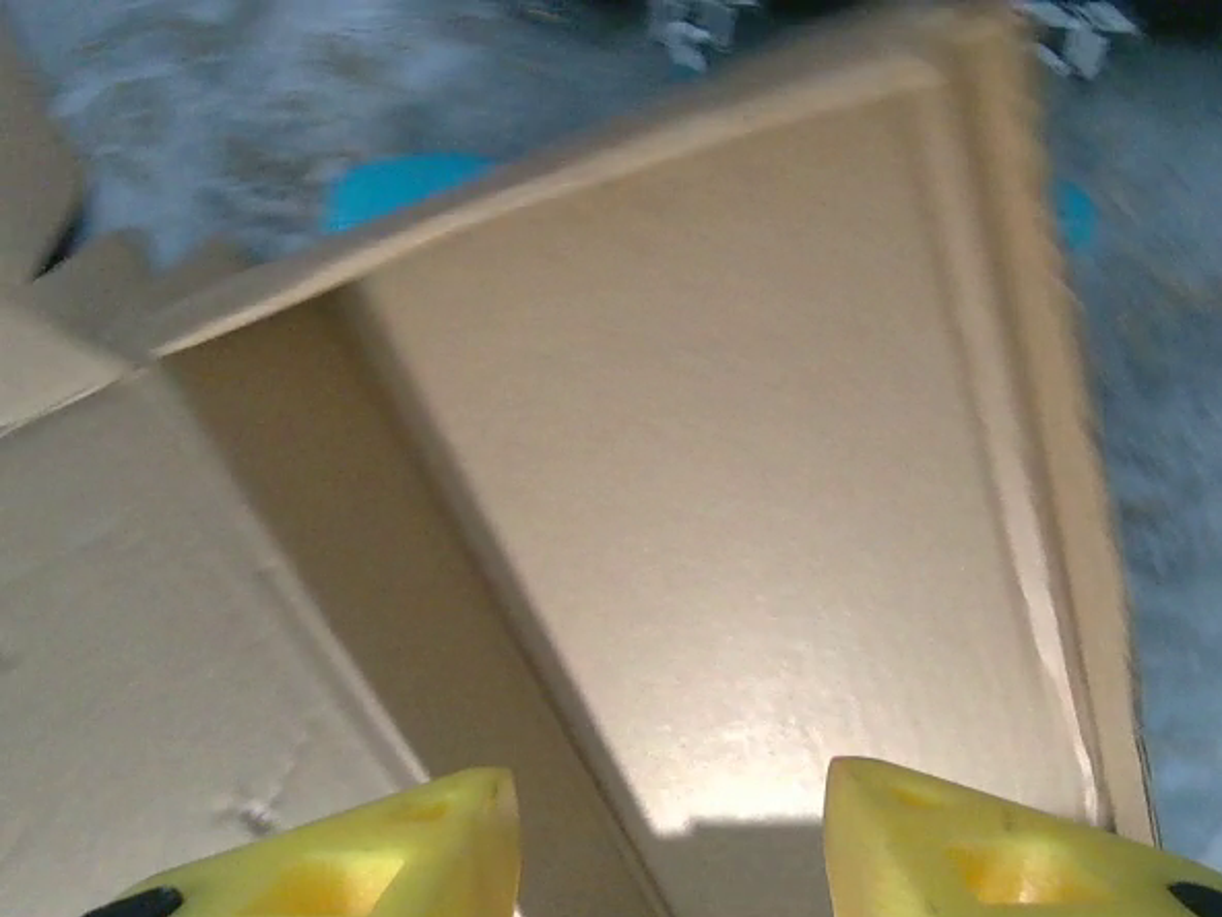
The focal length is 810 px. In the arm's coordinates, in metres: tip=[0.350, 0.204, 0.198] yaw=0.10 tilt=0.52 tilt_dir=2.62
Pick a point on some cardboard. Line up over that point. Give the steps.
Cardboard: pixel (663, 459)
Where the gripper would land: (869, 572)
Offset right in the image ≈ -0.049 m
Offset up in the image ≈ 0.029 m
Image right, in the arm's axes = (cos(yaw), sin(yaw)) = (cos(0.10), sin(0.10)) = (0.995, 0.100)
Image up, in the arm's axes = (-sin(yaw), cos(yaw)) = (-0.100, 0.995)
Move = offset right × image right + offset up × image up = -0.049 × (0.995, 0.100) + 0.029 × (-0.100, 0.995) = (-0.052, 0.024) m
Goal = tip + move = (0.350, 0.204) + (-0.052, 0.024) = (0.298, 0.228) m
Length of the move = √((-0.052)² + 0.024²) = 0.057 m
Lined up to begin with (within 0.02 m)? 0.057 ≥ 0.02, so no
